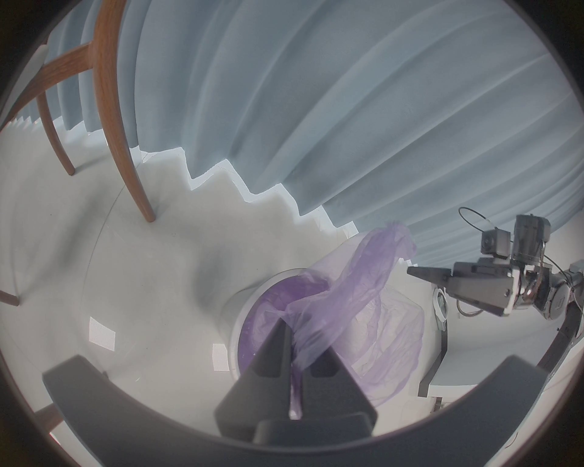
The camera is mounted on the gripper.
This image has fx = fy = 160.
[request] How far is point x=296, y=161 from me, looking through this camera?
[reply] 0.454 meters
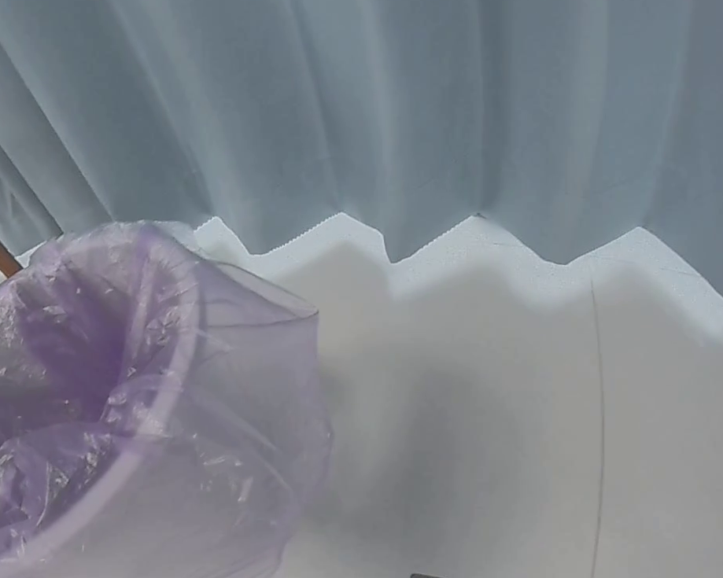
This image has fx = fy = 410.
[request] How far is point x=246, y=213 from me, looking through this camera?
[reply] 0.521 meters
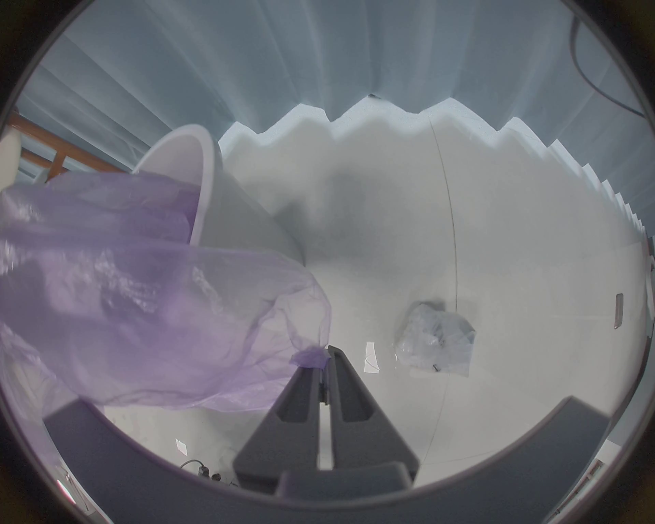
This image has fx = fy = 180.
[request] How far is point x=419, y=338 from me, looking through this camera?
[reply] 0.236 meters
